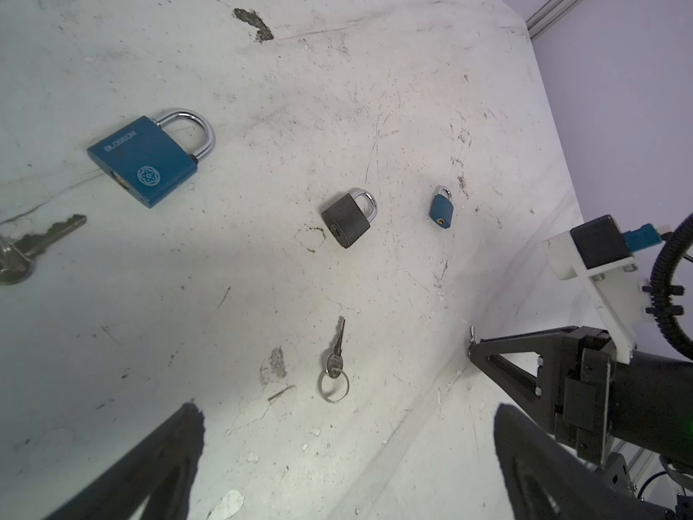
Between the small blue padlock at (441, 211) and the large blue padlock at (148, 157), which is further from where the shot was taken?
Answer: the small blue padlock
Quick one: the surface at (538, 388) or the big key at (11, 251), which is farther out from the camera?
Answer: the surface at (538, 388)
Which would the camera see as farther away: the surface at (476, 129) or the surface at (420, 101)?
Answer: the surface at (476, 129)
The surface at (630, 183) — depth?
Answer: 52.0 cm
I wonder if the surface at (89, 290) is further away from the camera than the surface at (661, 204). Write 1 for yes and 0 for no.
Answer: 0
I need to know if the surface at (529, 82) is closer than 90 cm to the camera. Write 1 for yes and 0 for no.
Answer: 1
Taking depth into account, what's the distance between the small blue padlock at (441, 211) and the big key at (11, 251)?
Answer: 29.8 cm
